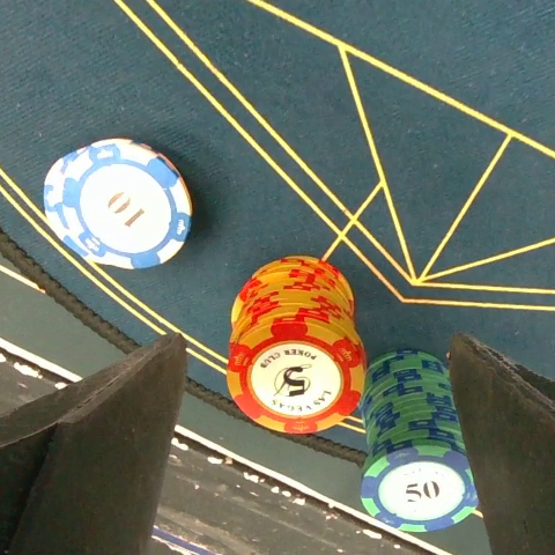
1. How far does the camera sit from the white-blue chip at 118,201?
~0.154 meters
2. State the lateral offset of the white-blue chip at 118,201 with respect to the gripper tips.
left 0.060 meters
